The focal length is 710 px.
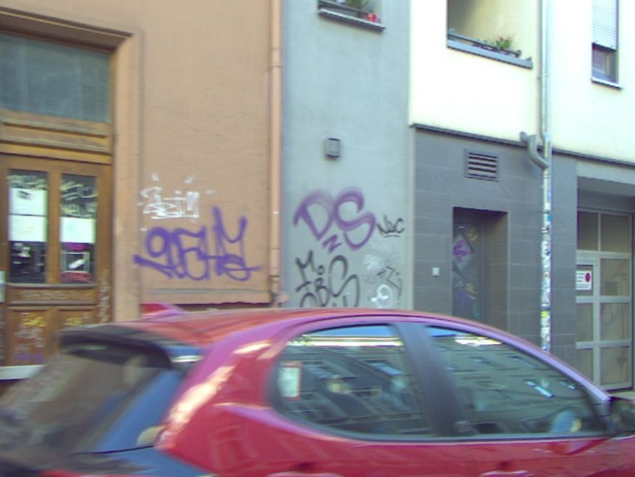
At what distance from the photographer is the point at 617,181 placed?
38.6ft

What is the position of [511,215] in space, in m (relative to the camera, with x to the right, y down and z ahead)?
(2.45, -0.26, 9.71)

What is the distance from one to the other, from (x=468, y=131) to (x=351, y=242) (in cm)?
221

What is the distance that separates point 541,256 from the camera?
9789mm

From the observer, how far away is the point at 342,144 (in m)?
8.02

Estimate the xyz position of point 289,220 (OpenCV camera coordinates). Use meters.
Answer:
(-0.31, -0.18, 7.54)

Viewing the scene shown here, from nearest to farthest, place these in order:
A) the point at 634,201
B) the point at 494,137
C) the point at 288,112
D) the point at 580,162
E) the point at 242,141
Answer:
the point at 242,141 → the point at 288,112 → the point at 494,137 → the point at 580,162 → the point at 634,201

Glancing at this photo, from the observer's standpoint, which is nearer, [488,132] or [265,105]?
[265,105]

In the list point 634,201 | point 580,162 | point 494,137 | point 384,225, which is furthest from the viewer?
point 634,201

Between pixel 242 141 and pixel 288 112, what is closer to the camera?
pixel 242 141

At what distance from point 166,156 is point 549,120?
594 cm

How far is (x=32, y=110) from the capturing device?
5911 mm

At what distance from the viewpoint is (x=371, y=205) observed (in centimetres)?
828

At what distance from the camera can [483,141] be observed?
9374 millimetres

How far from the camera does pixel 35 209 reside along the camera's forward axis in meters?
5.93

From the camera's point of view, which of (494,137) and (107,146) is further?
(494,137)

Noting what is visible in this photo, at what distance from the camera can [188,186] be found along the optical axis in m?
6.67

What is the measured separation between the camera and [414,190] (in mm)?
8602

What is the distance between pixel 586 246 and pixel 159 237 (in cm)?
827

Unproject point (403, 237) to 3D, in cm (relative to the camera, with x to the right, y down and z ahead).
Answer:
(96, 0, 853)

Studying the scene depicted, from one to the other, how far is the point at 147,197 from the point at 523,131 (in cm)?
541

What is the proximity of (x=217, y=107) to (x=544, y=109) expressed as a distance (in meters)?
5.27

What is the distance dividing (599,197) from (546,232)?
2.79m
